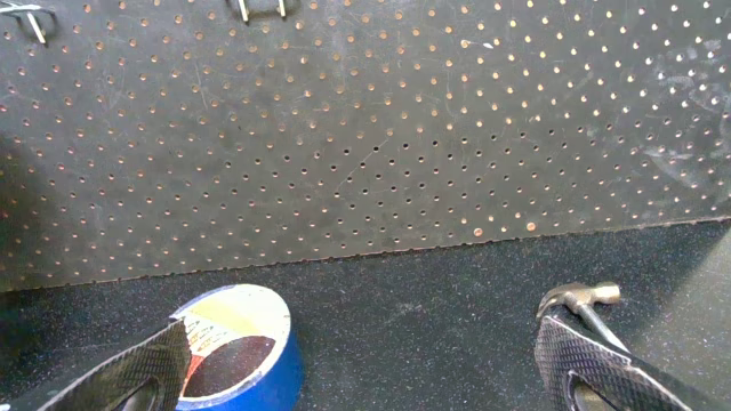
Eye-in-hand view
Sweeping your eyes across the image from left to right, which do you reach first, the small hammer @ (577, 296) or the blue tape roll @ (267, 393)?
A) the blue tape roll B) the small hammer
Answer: A
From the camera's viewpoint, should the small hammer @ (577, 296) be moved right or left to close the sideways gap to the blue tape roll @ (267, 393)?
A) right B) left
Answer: B
